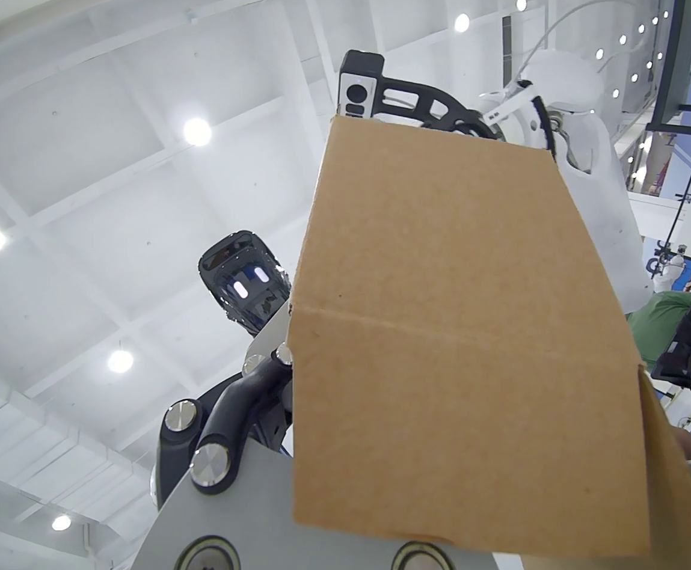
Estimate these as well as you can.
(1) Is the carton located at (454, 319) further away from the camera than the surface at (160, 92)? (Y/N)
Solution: N
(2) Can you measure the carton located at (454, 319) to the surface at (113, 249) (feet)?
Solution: 14.5 ft
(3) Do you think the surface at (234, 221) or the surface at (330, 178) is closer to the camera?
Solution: the surface at (330, 178)
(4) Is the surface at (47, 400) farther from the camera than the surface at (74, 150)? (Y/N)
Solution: Y
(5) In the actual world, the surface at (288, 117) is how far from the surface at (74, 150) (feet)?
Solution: 8.1 ft
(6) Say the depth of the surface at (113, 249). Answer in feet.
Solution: 10.9 ft
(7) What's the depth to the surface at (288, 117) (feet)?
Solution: 11.6 ft
